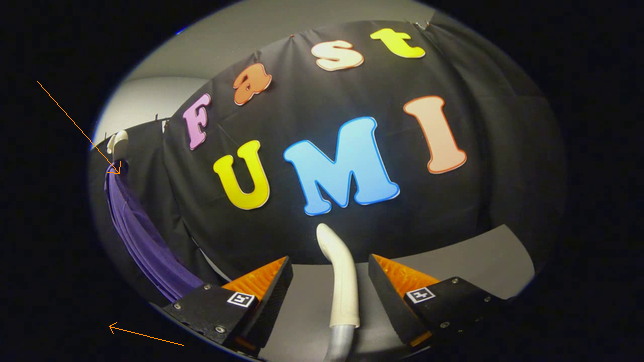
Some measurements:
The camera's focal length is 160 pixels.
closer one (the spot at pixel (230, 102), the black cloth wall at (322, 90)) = black cloth wall at (322, 90)
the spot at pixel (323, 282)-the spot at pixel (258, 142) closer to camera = spot at pixel (323, 282)
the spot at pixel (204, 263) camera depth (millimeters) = 591
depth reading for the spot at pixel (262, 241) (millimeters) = 699
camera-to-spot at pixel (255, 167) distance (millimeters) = 628
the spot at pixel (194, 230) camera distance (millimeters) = 696
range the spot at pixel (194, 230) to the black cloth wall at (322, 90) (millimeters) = 1034
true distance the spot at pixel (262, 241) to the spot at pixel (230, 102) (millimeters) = 787
